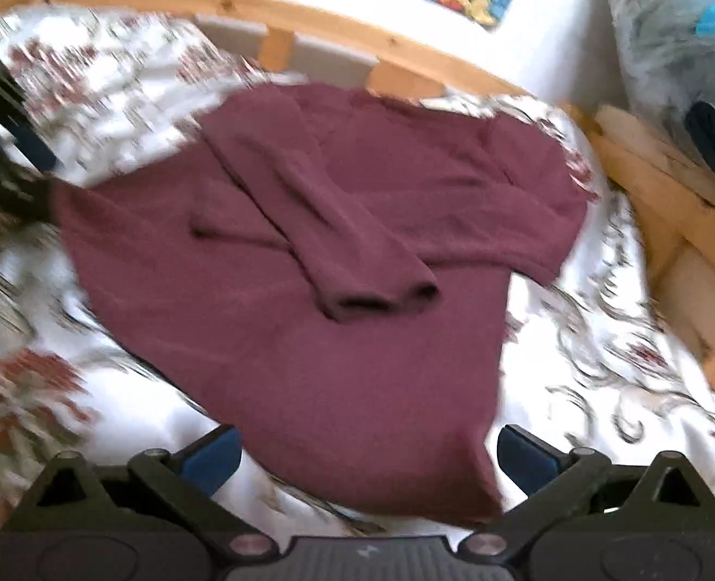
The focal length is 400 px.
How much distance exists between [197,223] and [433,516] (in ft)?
0.813

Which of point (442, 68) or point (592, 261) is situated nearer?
point (592, 261)

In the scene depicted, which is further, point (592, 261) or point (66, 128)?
point (592, 261)

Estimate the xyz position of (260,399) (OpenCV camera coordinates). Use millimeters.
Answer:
(-46, 50, 177)

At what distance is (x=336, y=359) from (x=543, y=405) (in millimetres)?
120

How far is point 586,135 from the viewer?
1.882 ft

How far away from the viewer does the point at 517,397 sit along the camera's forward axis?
20.8 centimetres

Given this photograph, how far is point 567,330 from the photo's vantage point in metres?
0.254

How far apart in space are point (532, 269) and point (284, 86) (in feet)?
1.380

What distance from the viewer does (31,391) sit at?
11.1 cm

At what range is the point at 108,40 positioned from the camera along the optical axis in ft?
1.412

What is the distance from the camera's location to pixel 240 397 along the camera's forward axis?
0.572 feet

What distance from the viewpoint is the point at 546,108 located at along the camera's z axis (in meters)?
0.487

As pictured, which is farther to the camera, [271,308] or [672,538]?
[271,308]

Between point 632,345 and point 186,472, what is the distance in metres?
0.312

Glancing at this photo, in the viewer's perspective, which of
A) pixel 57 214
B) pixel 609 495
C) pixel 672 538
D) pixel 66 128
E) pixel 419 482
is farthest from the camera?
pixel 66 128

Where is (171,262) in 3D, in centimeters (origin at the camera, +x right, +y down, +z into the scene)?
(-12.0, -2.0, 24.0)

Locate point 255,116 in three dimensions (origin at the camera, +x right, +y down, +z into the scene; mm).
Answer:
(-115, -197, 412)

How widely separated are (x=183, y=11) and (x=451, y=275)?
2.079ft

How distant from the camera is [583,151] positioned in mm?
458

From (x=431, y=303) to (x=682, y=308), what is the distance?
0.324m

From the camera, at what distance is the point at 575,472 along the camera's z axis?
0.232 ft

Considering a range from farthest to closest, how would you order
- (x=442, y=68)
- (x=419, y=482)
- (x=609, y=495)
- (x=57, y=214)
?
(x=442, y=68) → (x=57, y=214) → (x=419, y=482) → (x=609, y=495)
